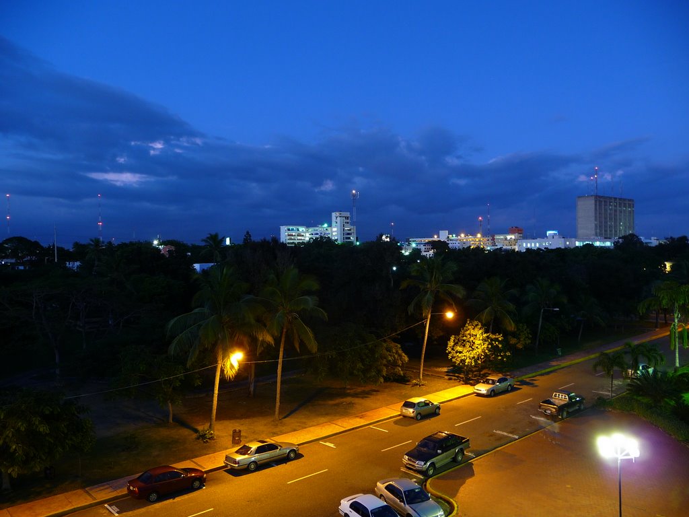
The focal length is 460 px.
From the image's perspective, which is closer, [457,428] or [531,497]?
[531,497]

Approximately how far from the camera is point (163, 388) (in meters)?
23.8

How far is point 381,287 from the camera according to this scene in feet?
134

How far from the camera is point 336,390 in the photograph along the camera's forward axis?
3322 cm

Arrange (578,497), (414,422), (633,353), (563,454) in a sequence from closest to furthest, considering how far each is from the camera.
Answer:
(578,497) < (563,454) < (414,422) < (633,353)

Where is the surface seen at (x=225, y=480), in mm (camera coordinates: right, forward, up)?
(-4798, 18625, -8907)

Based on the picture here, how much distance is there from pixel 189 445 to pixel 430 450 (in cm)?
1152

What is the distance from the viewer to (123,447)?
22094 mm

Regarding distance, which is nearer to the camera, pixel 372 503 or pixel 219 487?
pixel 372 503

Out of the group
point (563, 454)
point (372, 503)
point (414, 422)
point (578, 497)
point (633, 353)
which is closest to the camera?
point (372, 503)

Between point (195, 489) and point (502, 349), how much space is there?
25.4 m

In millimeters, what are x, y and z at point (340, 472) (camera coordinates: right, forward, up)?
(-180, 19125, -8840)

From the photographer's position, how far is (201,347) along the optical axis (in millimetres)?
24062

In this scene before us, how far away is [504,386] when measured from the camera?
32.5 m

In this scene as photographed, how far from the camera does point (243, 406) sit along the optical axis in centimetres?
2923

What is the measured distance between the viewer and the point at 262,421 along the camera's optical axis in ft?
86.0

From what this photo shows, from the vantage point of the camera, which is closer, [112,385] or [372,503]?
[372,503]

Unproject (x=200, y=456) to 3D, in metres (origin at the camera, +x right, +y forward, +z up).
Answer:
(-6.57, 21.11, -8.99)

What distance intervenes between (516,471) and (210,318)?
15.1 metres

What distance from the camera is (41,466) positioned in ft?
54.6

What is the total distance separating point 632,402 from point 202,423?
26000 mm

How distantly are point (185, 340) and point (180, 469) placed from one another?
6299 mm

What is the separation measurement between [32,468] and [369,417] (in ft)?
53.8
